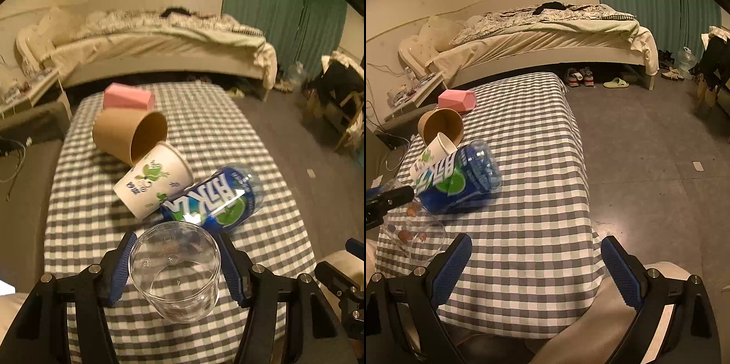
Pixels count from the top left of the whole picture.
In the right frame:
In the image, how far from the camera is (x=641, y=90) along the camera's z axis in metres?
1.23

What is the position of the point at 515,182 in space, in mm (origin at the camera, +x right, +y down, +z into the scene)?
(-45, 1, 237)

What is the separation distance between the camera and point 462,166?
0.18m

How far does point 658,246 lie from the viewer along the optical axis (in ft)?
1.97

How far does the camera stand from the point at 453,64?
3.421 ft

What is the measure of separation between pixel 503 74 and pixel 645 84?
133.6 cm

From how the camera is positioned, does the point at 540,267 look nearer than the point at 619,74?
Yes

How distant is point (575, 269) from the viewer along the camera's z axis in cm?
16.6

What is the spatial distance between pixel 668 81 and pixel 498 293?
2.25m

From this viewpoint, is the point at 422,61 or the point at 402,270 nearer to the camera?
the point at 402,270

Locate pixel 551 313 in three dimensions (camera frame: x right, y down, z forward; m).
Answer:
(0.006, 0.137, 0.142)

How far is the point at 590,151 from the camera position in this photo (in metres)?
0.91

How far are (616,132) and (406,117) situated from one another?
1229mm

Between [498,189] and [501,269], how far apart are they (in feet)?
0.36

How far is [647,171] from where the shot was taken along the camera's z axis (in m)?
0.80

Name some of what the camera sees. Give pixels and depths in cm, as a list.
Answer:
- low bed (551, 42): 98.0 cm
- floor (663, 168): 79.5 cm
- table (537, 196): 22.1 cm
- pale slipper (616, 83): 126.3 cm

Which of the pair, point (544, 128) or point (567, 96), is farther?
point (567, 96)

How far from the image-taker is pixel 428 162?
0.21 meters
